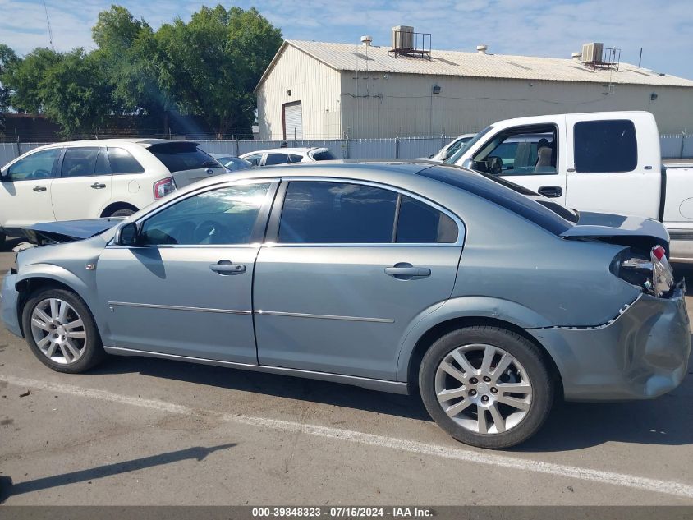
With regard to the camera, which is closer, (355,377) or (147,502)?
(147,502)

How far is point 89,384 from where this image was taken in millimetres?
4428

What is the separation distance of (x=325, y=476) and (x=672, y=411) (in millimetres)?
2398

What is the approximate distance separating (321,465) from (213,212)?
1882mm

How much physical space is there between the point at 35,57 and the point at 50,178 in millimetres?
36213

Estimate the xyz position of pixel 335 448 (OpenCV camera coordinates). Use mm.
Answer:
(-68, 1149, 3508)

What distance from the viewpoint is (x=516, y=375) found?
3321mm

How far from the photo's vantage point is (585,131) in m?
6.37

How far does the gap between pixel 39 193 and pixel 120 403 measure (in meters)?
5.94

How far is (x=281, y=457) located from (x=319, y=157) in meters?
13.1

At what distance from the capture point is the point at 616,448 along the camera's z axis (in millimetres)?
3427

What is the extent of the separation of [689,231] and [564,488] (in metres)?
4.24

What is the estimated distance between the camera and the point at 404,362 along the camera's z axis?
351cm

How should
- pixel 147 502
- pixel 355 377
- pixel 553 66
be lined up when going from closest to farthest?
pixel 147 502
pixel 355 377
pixel 553 66

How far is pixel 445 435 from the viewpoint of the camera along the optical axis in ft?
11.9

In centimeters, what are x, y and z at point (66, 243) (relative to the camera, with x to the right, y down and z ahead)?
(-221, -13, 453)

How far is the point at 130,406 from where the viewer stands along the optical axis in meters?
4.08

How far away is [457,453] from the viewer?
11.2 ft

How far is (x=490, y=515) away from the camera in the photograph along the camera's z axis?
286 cm

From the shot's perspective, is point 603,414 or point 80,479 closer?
point 80,479

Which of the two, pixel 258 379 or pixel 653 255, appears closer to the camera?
pixel 653 255

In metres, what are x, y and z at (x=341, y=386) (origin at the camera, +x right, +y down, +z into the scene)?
(-0.04, 0.96, 4.37)

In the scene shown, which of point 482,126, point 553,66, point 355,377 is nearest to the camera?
point 355,377
